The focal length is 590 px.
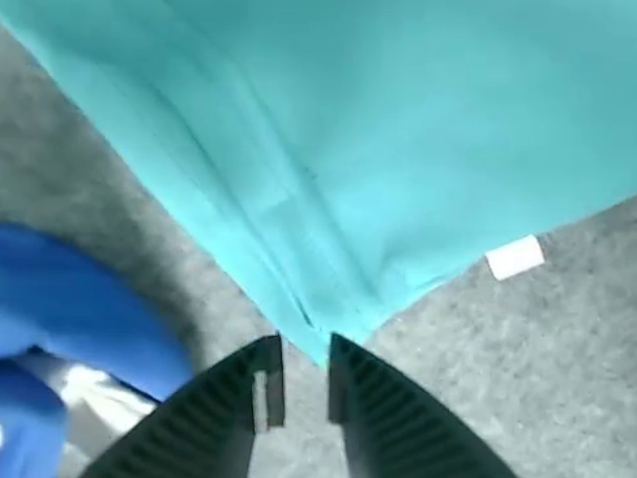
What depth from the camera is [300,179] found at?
0.521ft

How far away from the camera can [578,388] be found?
0.20 m

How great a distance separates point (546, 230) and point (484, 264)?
0.02 meters

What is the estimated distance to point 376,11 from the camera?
0.14m

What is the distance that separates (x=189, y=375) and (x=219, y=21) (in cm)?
9.0

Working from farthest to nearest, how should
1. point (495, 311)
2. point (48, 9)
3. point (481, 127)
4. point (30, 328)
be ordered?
1. point (495, 311)
2. point (481, 127)
3. point (48, 9)
4. point (30, 328)

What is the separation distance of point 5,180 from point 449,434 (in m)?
0.12

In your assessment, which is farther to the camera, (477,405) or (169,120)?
(477,405)

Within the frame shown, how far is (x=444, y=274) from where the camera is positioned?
0.17 metres

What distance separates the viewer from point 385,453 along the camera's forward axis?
0.09m

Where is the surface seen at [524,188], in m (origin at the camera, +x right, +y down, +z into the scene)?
(0.058, -0.014, 0.166)

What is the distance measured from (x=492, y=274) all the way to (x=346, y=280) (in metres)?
0.04

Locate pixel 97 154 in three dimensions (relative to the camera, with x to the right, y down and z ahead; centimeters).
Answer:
(-5.6, -2.1, 15.1)

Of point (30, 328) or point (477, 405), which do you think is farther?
point (477, 405)

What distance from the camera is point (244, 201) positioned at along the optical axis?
160 millimetres

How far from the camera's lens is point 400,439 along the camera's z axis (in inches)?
3.76

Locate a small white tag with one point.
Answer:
[514, 257]

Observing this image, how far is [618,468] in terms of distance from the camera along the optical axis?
0.21 metres
